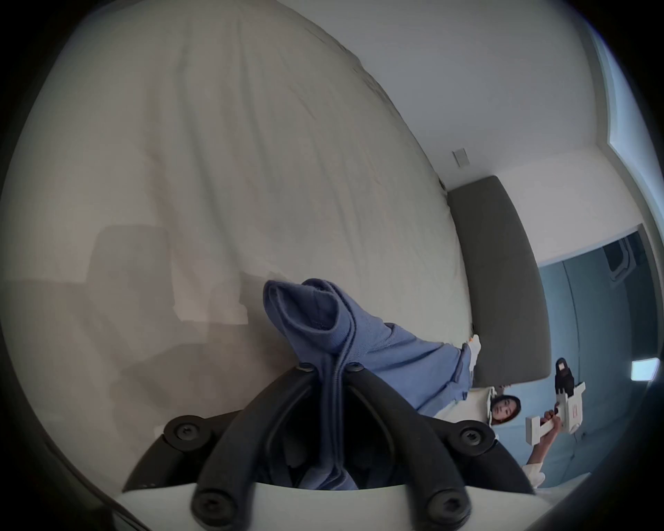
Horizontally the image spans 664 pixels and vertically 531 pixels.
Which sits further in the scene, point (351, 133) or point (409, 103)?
point (409, 103)

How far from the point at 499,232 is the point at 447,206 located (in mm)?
425

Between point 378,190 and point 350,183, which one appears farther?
point 378,190

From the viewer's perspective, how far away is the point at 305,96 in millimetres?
177

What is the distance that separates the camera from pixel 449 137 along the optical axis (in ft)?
3.408

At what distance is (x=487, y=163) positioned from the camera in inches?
43.70

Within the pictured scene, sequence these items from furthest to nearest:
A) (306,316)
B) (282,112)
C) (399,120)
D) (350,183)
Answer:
(399,120)
(350,183)
(282,112)
(306,316)

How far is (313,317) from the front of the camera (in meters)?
0.103

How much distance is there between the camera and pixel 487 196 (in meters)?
1.148

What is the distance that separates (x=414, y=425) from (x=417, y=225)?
0.383 metres

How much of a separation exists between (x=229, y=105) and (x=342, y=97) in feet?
0.854

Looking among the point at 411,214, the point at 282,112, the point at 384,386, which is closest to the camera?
the point at 384,386

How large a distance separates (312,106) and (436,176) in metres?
1.440

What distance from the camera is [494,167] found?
112.1cm

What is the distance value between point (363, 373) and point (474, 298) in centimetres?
130.0

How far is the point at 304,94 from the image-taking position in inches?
6.99

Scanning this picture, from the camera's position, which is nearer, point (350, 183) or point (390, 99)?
point (350, 183)

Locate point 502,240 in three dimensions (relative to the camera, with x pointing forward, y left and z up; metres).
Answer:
(0.985, -1.133, 0.174)

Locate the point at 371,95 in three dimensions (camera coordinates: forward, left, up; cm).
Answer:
(48.2, -13.0, 56.8)

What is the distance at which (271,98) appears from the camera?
0.448 ft

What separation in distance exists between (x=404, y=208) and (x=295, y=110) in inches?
9.77

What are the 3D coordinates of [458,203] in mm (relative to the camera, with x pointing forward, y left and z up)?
(1328, -1014, 509)

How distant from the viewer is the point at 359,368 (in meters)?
0.088
